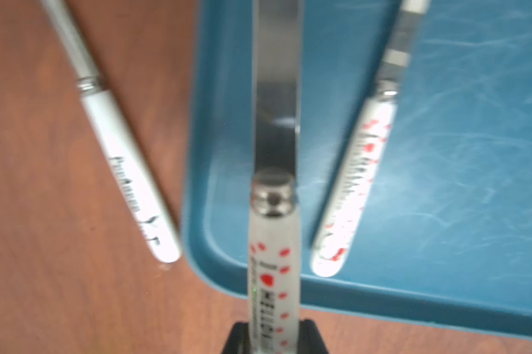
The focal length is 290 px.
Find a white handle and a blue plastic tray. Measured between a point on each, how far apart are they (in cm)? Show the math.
White handle: at (111, 129), depth ≈ 11.1 cm
Blue plastic tray: at (526, 230), depth ≈ 14.2 cm
Difference across the image ≈ 19.2 cm
Depth difference = 14.2 - 11.1 = 3.1 cm
Straight-line distance = √(difference across the image² + depth difference²) = √(19.2² + 3.1²) = 19.4 cm
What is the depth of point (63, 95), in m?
0.112
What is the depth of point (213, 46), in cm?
9.9
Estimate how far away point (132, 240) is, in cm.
14.6
